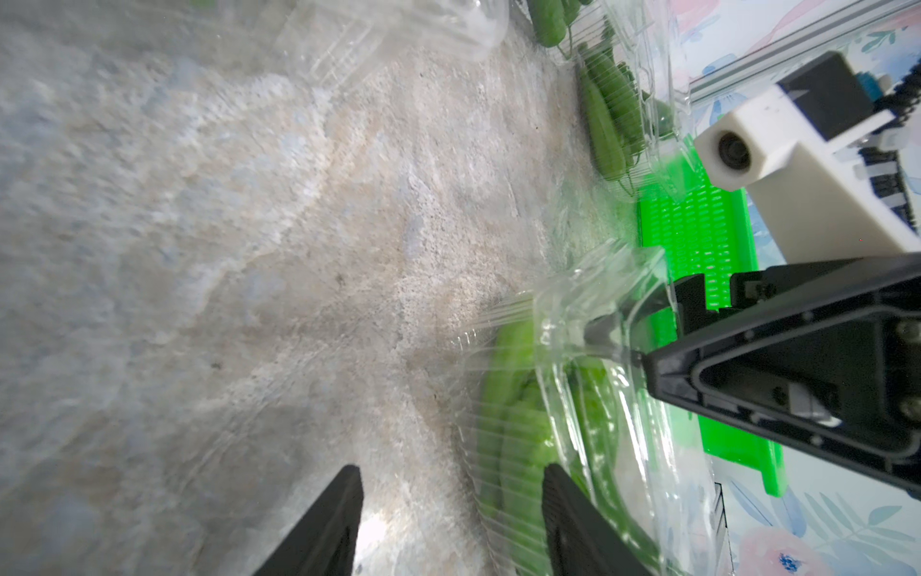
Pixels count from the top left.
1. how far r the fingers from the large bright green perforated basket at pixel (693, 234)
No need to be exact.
0.38 m.
